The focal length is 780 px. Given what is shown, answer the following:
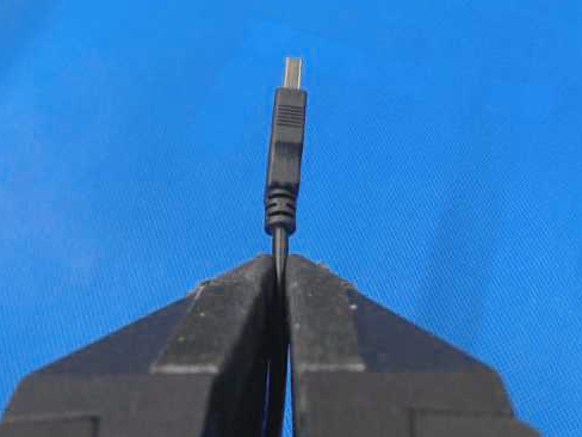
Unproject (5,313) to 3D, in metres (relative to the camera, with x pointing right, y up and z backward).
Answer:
(-0.089, -0.030, -0.241)

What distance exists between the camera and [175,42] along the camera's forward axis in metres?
0.304

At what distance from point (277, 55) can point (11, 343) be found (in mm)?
144

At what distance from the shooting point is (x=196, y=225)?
260mm

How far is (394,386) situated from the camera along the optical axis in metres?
0.079

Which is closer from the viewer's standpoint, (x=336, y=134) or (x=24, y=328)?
(x=24, y=328)

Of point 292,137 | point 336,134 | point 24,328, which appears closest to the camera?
point 292,137

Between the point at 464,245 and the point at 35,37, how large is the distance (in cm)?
18.1

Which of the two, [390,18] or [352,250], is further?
[390,18]

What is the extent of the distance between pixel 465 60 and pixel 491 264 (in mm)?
90

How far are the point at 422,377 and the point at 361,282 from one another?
0.554 feet

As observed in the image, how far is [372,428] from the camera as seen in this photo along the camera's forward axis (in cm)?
7.2

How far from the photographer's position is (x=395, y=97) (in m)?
0.290

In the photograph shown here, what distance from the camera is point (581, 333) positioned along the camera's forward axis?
0.790 ft

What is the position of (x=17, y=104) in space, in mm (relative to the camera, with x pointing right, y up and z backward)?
(-100, 42, -285)

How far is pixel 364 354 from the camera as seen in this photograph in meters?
0.090

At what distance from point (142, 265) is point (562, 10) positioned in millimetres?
199

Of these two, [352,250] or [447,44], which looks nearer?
[352,250]

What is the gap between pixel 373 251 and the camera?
25.5 cm

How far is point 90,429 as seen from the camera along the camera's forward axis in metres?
0.071

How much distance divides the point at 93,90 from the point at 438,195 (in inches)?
5.19

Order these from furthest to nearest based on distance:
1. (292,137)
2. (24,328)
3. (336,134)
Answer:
(336,134) → (24,328) → (292,137)

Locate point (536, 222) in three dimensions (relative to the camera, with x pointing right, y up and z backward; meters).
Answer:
(0.083, -0.001, -0.262)
